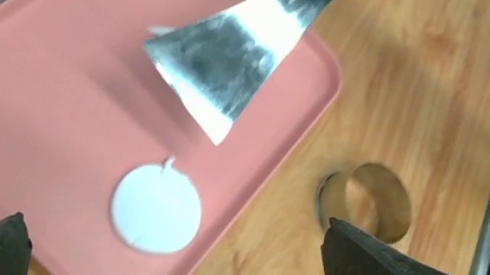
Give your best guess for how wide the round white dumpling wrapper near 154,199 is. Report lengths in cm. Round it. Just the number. 7
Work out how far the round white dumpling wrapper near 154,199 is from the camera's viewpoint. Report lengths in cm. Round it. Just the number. 36
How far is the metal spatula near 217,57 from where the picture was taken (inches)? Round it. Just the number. 13
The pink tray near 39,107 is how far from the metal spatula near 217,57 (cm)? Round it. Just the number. 12
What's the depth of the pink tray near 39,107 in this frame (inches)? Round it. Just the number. 14
